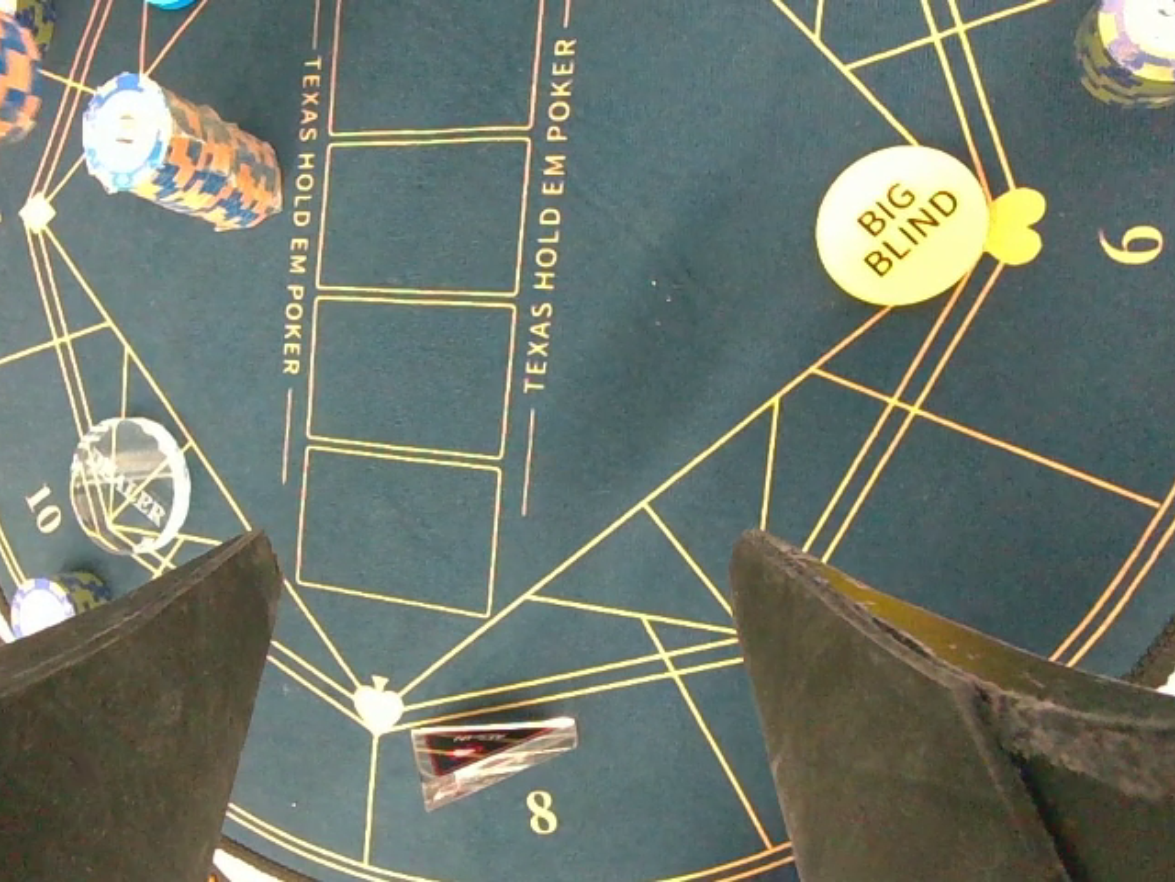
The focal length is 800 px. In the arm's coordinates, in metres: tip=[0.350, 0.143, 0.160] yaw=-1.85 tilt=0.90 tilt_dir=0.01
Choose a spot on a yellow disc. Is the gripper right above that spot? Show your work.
Yellow disc: pixel (906, 210)
Going straight down, the gripper lands at: (645, 490)
Offset right in the image ≈ 0.086 m
Offset up in the image ≈ 0.093 m
Image right, in the arm's axes = (cos(yaw), sin(yaw)) = (cos(-1.85), sin(-1.85)) = (-0.276, -0.961)
Image up, in the arm's axes = (-sin(yaw), cos(yaw)) = (0.961, -0.276)
Move = offset right * image right + offset up * image up = 0.086 * (-0.276, -0.961) + 0.093 * (0.961, -0.276) = (0.066, -0.108) m
New position = tip + move = (0.350, 0.143) + (0.066, -0.108) = (0.416, 0.035) m
Length of the move = sqrt(0.066^2 + (-0.108)^2) = 0.127 m
Lined up (within 0.02 m)? 0.127 >= 0.02, so no
